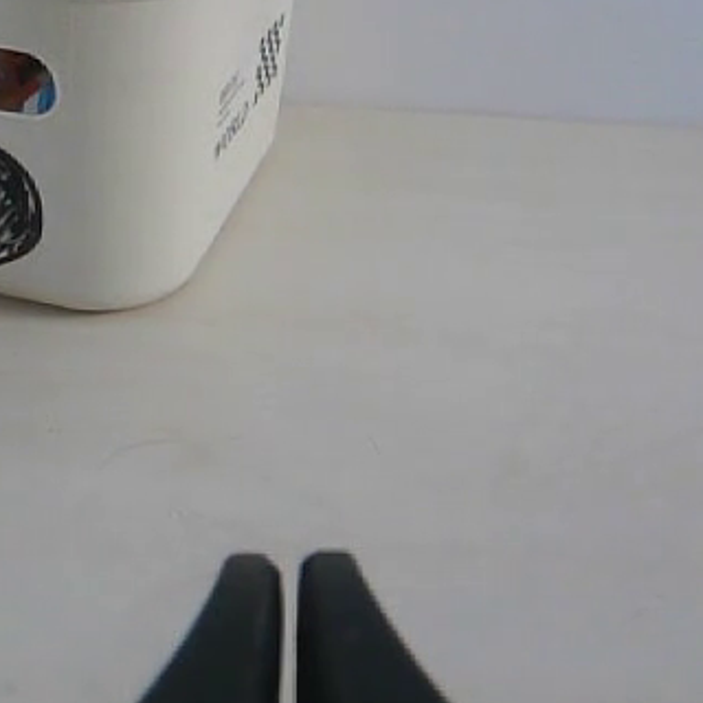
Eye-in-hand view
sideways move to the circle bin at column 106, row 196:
Left by 7.4 cm.
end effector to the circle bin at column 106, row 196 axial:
31.5 cm.
